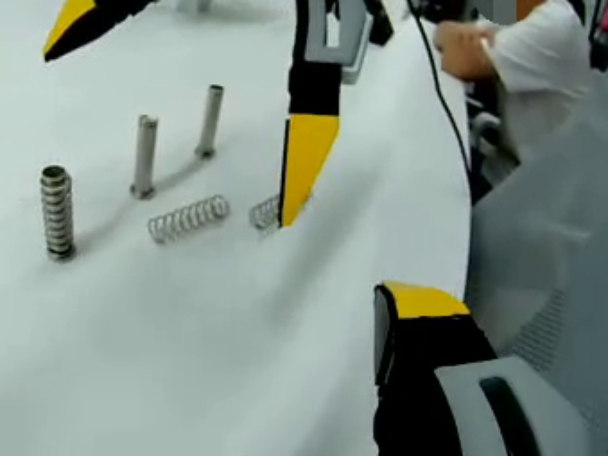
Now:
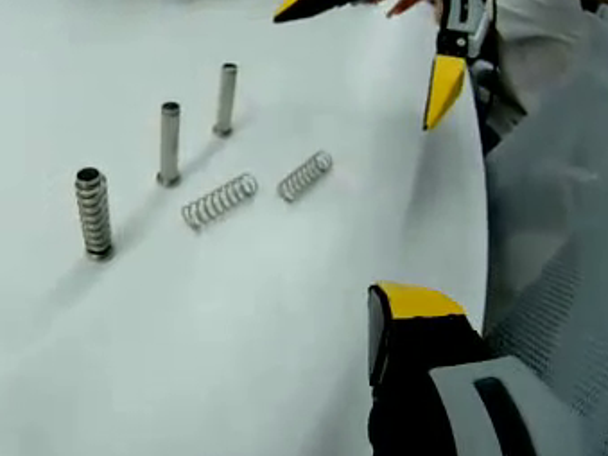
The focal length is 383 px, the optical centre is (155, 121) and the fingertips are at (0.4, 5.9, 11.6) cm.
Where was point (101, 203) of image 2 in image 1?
[65, 202]
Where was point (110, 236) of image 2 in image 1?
[72, 236]
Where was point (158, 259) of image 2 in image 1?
[121, 269]
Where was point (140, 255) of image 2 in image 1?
[103, 263]
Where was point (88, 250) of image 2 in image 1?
[50, 249]
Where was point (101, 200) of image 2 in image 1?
[65, 198]
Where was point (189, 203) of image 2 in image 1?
[156, 217]
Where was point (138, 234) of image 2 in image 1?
[104, 241]
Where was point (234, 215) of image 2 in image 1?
[201, 235]
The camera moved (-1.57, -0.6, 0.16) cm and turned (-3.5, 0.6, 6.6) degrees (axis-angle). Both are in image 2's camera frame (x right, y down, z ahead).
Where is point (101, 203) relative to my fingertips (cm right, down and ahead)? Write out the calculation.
Same point in image 1: (65, 202)
Lens distortion: small
Without the rotation = (65, 202) rotated by (3.5, -0.6, -6.6) degrees = (70, 188)
Shift in x = 70 − 101 = -31 px
Pixels from centre = 70 − 155 = -85 px
Depth = (focal length × move right − pixels from centre × move ahead) / shift = (383 × (-1.57) − (-85) × 0.16) / (-31) = (-601.31 − (-13.6)) / (-31) = -587.71 / (-31) = 19.0 cm
Right of the camera ≈ -2.8 cm
Down from the camera ≈ 4.2 cm
Offset = (right, down, depth) − fingertips = (-2.8, 4.2, 19.0) − (0.4, 5.9, 11.6) = (-3.2, -1.7, 7.4) cm
Would the fingertips close on that exact spot? no
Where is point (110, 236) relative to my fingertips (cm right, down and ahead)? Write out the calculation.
Same point in image 1: (72, 236)
Lens distortion: small
Without the rotation = (72, 236) rotated by (3.5, -0.6, -6.6) degrees = (81, 220)
Shift in x = 81 − 110 = -29 px
Pixels from centre = 81 − 155 = -74 px
Depth = (focal length × move right − pixels from centre × move ahead) / shift = (383 × (-1.57) − (-74) × 0.16) / (-29) = (-601.31 − (-11.84)) / (-29) = -589.47 / (-29) = 20.3 cm
Right of the camera ≈ -2.5 cm
Down from the camera ≈ 6.3 cm
Offset = (right, down, depth) − fingertips = (-2.5, 6.3, 20.3) − (0.4, 5.9, 11.6) = (-2.9, 0.4, 8.7) cm
Would the fingertips close on that exact spot? no
